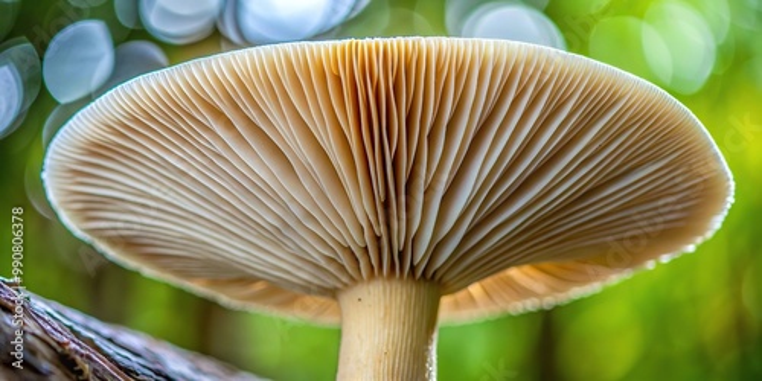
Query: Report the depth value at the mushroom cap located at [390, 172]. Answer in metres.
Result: I'd estimate 0.128 m.
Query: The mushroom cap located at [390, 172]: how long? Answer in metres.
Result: around 0.078 m
